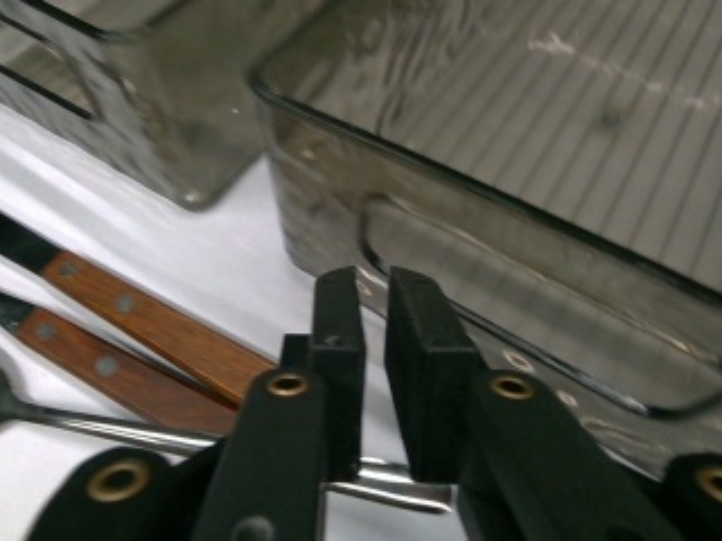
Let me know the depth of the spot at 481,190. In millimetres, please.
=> 95 mm
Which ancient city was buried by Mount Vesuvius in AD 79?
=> The Roman city of Pompeii was buried by the eruption.
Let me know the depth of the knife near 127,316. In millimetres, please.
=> 152 mm
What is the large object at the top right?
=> A clear, smoky-tinted bin
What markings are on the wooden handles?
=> The wooden handles have round, greyish metal rivets on them.
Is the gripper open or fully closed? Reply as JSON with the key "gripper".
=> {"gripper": "open"}
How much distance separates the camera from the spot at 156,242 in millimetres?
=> 179 mm
